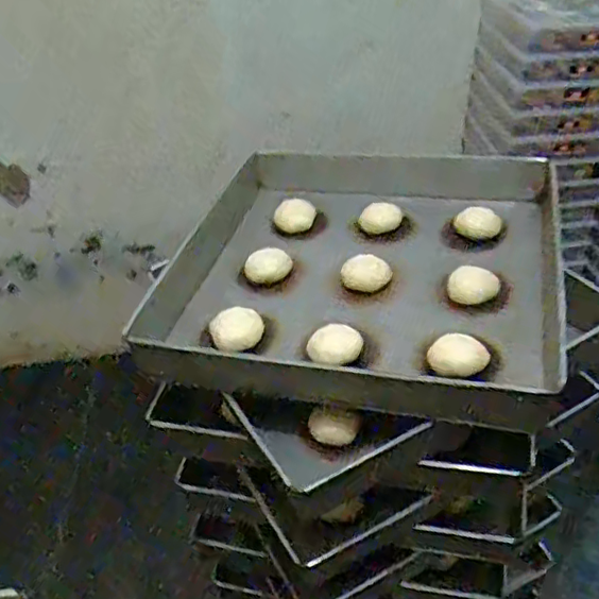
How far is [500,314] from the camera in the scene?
0.708 m

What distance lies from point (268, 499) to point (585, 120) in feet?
1.646

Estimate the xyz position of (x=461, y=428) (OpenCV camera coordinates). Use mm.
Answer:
(150, 120, 590)

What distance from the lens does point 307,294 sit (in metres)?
0.755

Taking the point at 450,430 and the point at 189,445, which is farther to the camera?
the point at 189,445

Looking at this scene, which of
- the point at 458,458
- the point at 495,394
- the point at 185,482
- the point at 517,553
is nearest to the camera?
the point at 495,394

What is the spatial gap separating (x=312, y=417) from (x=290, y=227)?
1.018ft

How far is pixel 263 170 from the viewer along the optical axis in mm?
986

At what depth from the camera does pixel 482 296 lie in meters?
0.703

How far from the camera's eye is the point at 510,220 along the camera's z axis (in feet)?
2.618

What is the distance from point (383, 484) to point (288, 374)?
0.176m

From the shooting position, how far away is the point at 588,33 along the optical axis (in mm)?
370

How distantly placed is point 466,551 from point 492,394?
0.264 metres

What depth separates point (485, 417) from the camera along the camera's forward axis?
57.5cm

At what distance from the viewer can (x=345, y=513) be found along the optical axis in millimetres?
706

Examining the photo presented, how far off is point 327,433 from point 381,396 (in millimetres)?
87

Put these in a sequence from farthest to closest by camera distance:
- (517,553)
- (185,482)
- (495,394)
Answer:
1. (185,482)
2. (517,553)
3. (495,394)

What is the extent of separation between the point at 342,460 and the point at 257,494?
12.7cm

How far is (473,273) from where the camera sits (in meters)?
0.710

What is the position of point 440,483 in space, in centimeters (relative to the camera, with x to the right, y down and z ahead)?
(14.7, 19.3, 66.7)

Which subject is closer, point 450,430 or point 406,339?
point 450,430

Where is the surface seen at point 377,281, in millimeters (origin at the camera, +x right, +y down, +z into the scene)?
(91, -20, 739)

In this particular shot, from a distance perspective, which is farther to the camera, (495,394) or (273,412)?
(273,412)
